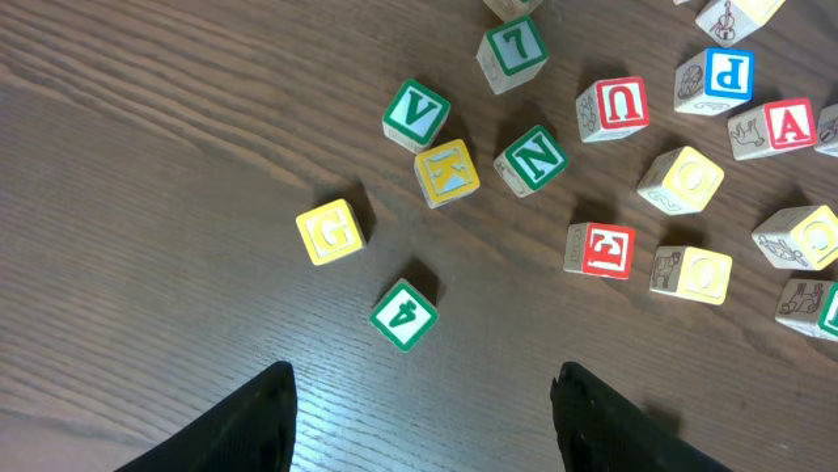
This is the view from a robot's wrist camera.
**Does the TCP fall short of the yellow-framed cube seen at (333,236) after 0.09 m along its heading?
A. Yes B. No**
A.

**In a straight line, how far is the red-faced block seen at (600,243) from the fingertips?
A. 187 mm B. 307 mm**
A.

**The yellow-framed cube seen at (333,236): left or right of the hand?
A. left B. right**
A.

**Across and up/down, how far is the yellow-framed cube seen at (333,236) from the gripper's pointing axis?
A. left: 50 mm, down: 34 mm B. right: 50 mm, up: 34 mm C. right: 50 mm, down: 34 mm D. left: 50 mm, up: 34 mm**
A.

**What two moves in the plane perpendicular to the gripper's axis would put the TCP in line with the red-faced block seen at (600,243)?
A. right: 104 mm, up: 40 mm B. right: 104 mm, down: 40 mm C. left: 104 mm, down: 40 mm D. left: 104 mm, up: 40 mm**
B.

